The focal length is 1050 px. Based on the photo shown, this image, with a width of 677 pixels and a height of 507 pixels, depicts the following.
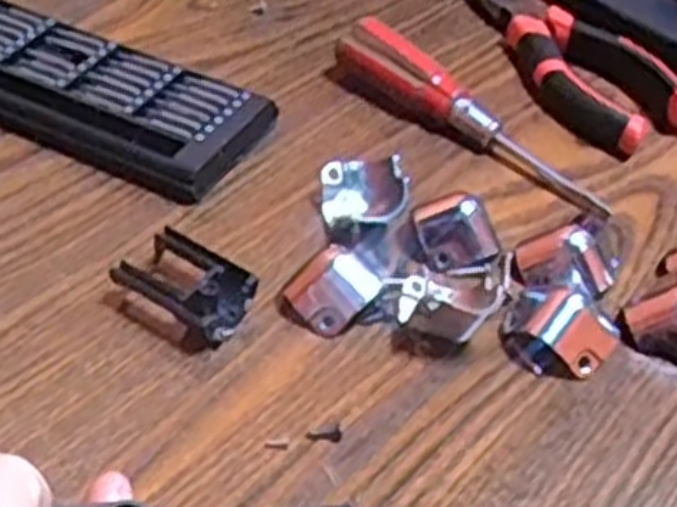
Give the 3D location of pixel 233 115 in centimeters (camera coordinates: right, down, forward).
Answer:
(-4.3, -5.6, 42.8)

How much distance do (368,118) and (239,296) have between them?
134mm

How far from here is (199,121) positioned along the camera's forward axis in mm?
425

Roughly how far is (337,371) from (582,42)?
227 mm

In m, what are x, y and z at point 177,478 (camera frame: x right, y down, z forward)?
(-0.049, 0.069, 0.319)

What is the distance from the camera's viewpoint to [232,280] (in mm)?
363

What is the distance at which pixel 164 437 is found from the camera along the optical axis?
33.0 cm

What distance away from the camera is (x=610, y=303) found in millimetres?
388

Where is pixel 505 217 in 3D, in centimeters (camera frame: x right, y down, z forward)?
(6.6, -1.4, 42.3)

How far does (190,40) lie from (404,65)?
107 millimetres

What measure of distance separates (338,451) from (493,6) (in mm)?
272

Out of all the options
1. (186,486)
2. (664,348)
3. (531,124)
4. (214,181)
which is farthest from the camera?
(531,124)

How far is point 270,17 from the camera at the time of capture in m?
0.513

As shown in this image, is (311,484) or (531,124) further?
(531,124)

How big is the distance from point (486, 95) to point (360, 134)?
71mm

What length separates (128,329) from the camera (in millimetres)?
362

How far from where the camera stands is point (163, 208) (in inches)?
15.94

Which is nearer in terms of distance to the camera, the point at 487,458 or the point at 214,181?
the point at 487,458

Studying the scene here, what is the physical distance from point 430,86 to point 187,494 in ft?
0.708

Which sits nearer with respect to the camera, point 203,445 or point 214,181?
point 203,445

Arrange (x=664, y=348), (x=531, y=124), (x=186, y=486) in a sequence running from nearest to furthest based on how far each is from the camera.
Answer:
(x=186, y=486)
(x=664, y=348)
(x=531, y=124)

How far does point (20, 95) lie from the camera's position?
1.430 feet

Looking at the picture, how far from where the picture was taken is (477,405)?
13.76 inches
